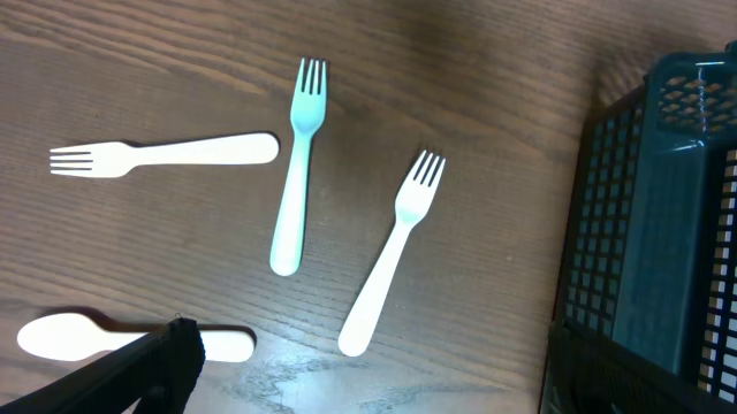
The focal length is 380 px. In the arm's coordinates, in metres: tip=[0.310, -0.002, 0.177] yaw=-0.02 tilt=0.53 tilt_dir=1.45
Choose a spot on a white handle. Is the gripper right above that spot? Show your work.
White handle: pixel (359, 326)
Going straight down, the gripper lands at: (355, 269)
Offset right in the picture ≈ 0.005 m
Offset up in the picture ≈ -0.043 m
Picture right, in the arm's axes = (cos(yaw), sin(yaw)) = (cos(-0.02), sin(-0.02)) = (1.000, -0.020)
Picture up, in the arm's axes = (-sin(yaw), cos(yaw)) = (0.020, 1.000)
Move = offset right * picture right + offset up * picture up = 0.005 * (1.000, -0.020) + (-0.043) * (0.020, 1.000) = (0.004, -0.043) m
Target = tip + move = (0.310, -0.002) + (0.004, -0.043) = (0.314, -0.045) m
Length of the move = sqrt(0.004^2 + (-0.043)^2) = 0.043 m
Lined up (within 0.02 m)? 0.043 >= 0.02, so no
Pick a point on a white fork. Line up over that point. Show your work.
White fork: pixel (108, 159)
Going straight down, the gripper lands at: (355, 269)
Offset right in the picture ≈ -0.185 m
Offset up in the picture ≈ 0.079 m
Picture right, in the arm's axes = (cos(yaw), sin(yaw)) = (cos(-0.02), sin(-0.02)) = (1.000, -0.020)
Picture up, in the arm's axes = (-sin(yaw), cos(yaw)) = (0.020, 1.000)
Move = offset right * picture right + offset up * picture up = -0.185 * (1.000, -0.020) + 0.079 * (0.020, 1.000) = (-0.183, 0.083) m
Target = tip + move = (0.310, -0.002) + (-0.183, 0.083) = (0.127, 0.081) m
Length of the move = sqrt((-0.183)^2 + 0.083^2) = 0.201 m
Lined up before moving (within 0.02 m)? 0.201 >= 0.02, so no
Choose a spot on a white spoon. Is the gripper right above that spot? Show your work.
White spoon: pixel (62, 337)
Going straight down, the gripper lands at: (355, 269)
Offset right in the picture ≈ -0.209 m
Offset up in the picture ≈ -0.051 m
Picture right, in the arm's axes = (cos(yaw), sin(yaw)) = (cos(-0.02), sin(-0.02)) = (1.000, -0.020)
Picture up, in the arm's axes = (-sin(yaw), cos(yaw)) = (0.020, 1.000)
Move = offset right * picture right + offset up * picture up = -0.209 * (1.000, -0.020) + (-0.051) * (0.020, 1.000) = (-0.210, -0.047) m
Target = tip + move = (0.310, -0.002) + (-0.210, -0.047) = (0.100, -0.049) m
Length of the move = sqrt((-0.210)^2 + (-0.047)^2) = 0.215 m
Lined up (within 0.02 m)? 0.215 >= 0.02, so no
